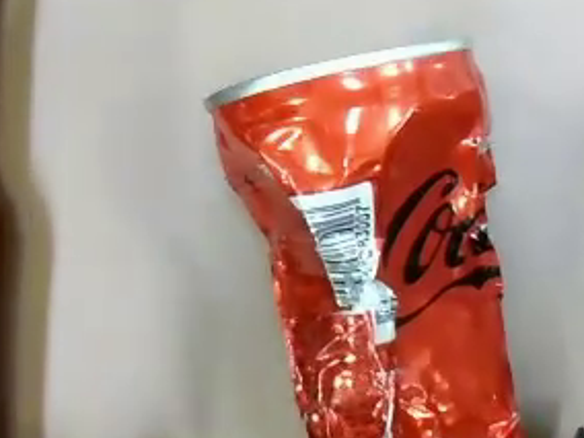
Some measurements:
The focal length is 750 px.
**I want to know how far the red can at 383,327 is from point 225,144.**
From the red can at 383,327 to point 225,144 it is 4.2 centimetres.

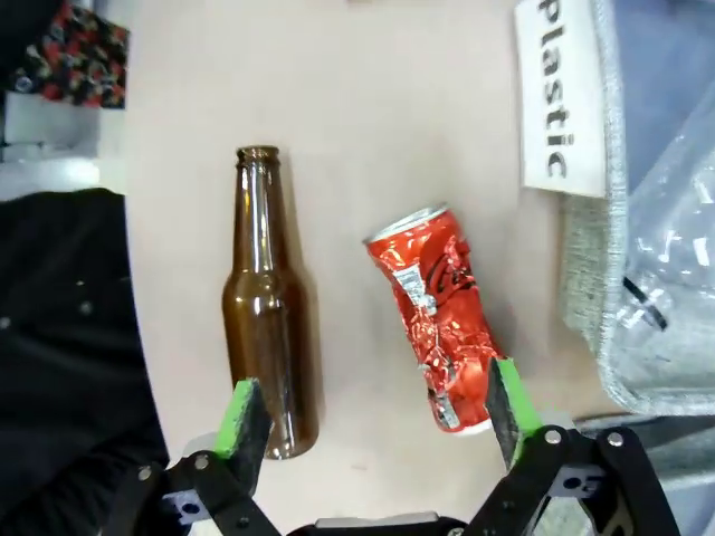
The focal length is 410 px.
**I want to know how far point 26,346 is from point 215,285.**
From point 26,346 to point 215,285 it is 22.1 centimetres.

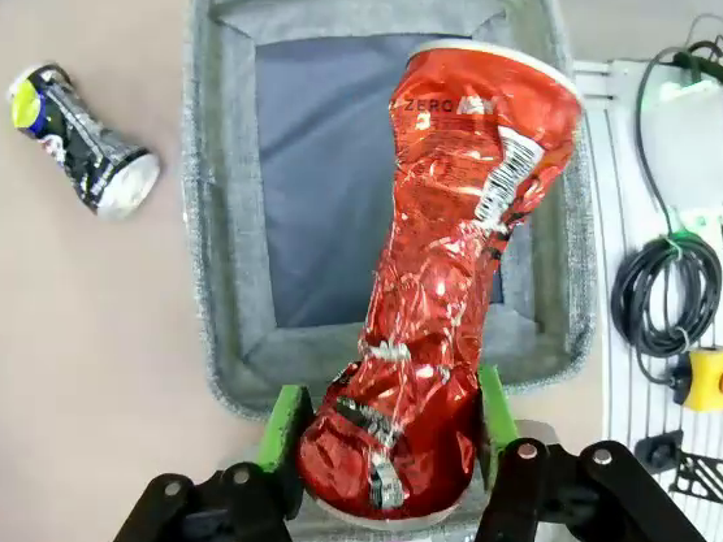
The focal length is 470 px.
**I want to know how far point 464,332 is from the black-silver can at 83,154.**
From point 464,332 to the black-silver can at 83,154 it is 26.4 centimetres.

